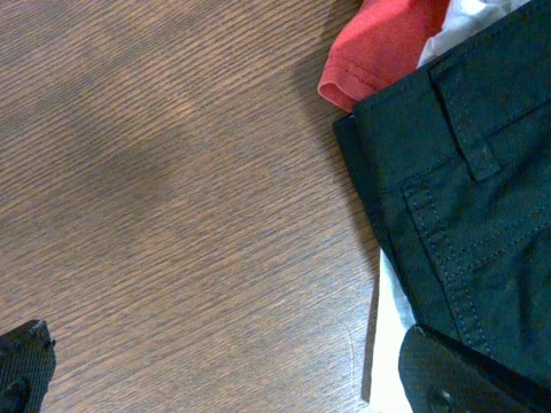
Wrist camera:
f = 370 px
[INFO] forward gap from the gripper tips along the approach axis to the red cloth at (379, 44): 5 inches
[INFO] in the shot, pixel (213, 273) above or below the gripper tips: Above
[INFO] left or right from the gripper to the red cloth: Right
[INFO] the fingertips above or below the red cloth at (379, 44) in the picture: Below
